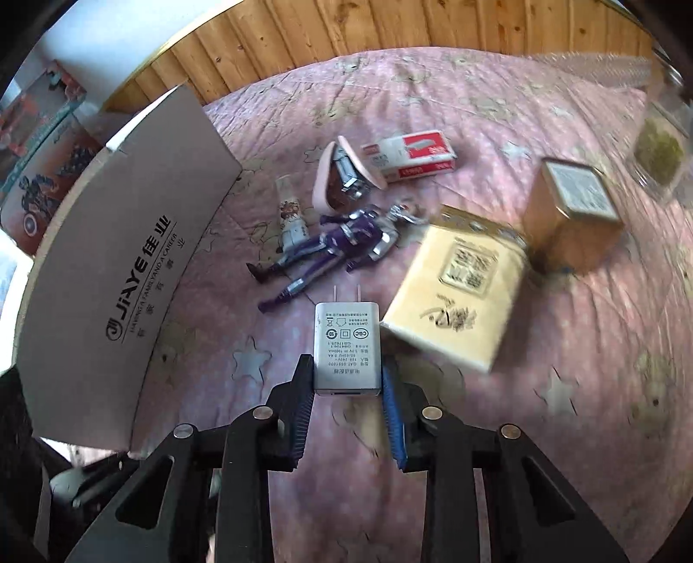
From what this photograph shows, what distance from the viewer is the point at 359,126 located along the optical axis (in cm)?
22.4

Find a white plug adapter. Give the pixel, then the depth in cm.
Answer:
[347,347], 11.3 cm

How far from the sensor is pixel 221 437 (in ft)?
0.228

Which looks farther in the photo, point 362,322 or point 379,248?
point 379,248

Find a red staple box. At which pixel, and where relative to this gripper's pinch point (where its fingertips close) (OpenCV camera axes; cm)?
[412,156], offset (4.5, -13.3, 3.8)

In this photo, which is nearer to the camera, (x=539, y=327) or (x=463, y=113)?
(x=539, y=327)

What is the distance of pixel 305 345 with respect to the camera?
145 mm

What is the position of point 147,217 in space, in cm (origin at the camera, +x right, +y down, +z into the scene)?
(-15.2, -5.8, 15.5)

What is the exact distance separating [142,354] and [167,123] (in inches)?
7.50

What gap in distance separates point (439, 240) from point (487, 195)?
73 mm

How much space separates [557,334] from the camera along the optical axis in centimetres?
10.8

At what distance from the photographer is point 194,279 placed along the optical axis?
195 millimetres

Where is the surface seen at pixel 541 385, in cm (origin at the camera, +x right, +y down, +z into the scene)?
(9.7, 4.6, 10.1)

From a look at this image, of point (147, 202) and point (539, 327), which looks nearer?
point (539, 327)

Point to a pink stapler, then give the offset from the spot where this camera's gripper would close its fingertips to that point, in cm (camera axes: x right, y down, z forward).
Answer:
(338,173), offset (-0.7, -11.7, 3.8)

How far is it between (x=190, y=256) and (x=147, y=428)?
0.508 ft

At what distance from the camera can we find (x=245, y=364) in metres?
0.150

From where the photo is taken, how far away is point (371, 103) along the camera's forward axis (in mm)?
243

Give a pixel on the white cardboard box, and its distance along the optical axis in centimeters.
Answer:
(130, 269), 14.9 centimeters

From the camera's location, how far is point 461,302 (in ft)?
0.349

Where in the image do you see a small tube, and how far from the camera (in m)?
[290,219], 0.176 m

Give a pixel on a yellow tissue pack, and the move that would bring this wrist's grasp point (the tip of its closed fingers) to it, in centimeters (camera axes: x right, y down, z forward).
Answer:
(459, 286), offset (4.8, -3.9, -2.0)

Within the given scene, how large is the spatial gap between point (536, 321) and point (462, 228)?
6.5cm
